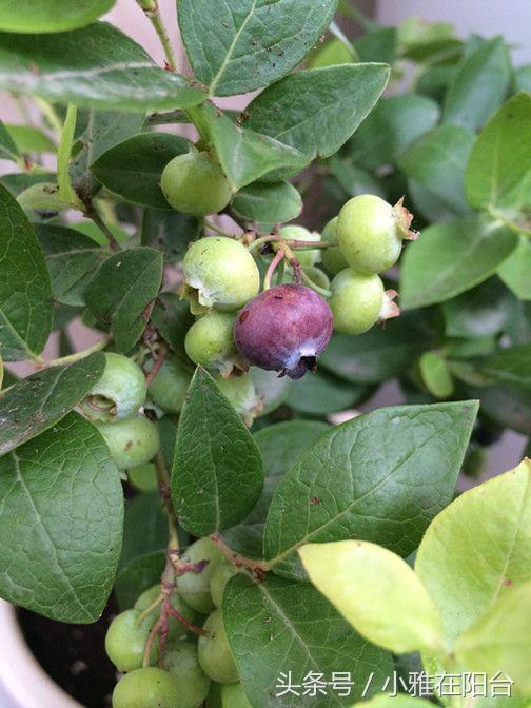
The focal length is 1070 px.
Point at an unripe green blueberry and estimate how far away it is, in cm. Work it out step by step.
Location: (372, 233)
Endpoints: (367, 272), (377, 197)
Size in pixels = sqrt((377 - 367)^2 + (272 - 197)^2) = 76 px
Physical size ≈ 1.2 cm
Distance from the camera = focal length * physical size / size in pixels = 1070 * 1.2 / 76 = 16.9 cm
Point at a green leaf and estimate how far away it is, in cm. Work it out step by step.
Location: (372, 479)
Endpoints: (264, 541), (475, 414)
Size in pixels = sqrt((475 - 264)^2 + (541 - 414)^2) = 246 px
Physical size ≈ 3.9 cm
Distance from the camera = focal length * physical size / size in pixels = 1070 * 3.9 / 246 = 17.0 cm
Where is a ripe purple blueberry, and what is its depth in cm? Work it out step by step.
Location: (284, 330)
Endpoints: (236, 345), (331, 314)
Size in pixels = sqrt((331 - 236)^2 + (345 - 314)^2) = 100 px
Physical size ≈ 1.5 cm
Distance from the camera = focal length * physical size / size in pixels = 1070 * 1.5 / 100 = 16.1 cm
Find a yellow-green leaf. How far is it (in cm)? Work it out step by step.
Location: (375, 593)
Endpoints: (309, 544), (440, 645)
Size in pixels = sqrt((440 - 309)^2 + (645 - 544)^2) = 165 px
Physical size ≈ 2.1 cm
Distance from the camera = focal length * physical size / size in pixels = 1070 * 2.1 / 165 = 13.6 cm
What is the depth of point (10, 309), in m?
0.181
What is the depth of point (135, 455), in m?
0.181
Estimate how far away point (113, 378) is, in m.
0.172
